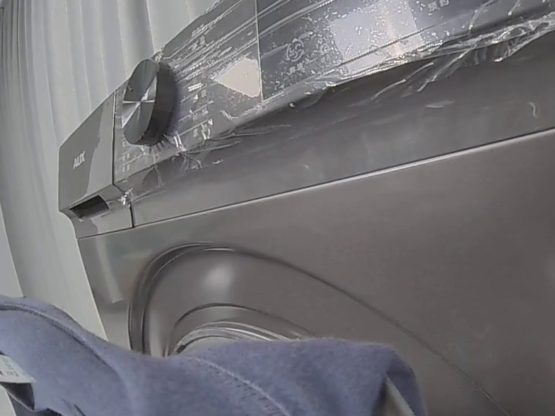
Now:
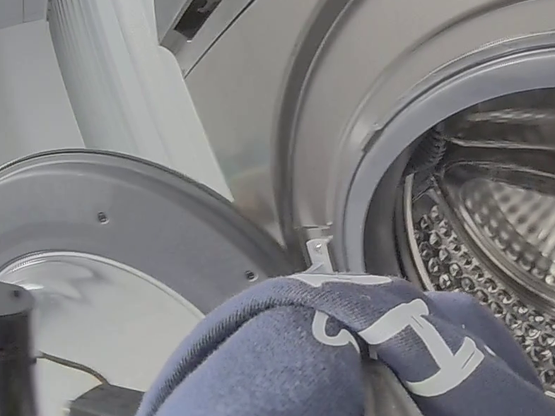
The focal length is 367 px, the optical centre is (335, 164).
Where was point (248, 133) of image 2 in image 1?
[116, 304]
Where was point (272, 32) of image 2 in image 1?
[127, 257]
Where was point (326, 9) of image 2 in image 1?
[154, 264]
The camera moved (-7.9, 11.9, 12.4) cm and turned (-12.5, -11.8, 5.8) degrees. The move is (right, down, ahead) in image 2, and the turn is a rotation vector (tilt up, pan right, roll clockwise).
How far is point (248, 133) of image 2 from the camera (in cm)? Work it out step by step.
In image 1: (116, 304)
Lens distortion: too large to triangulate
Depth ≈ 30.6 cm
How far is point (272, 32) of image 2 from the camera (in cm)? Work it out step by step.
In image 1: (127, 257)
Lens distortion: too large to triangulate
Depth ≈ 23.4 cm
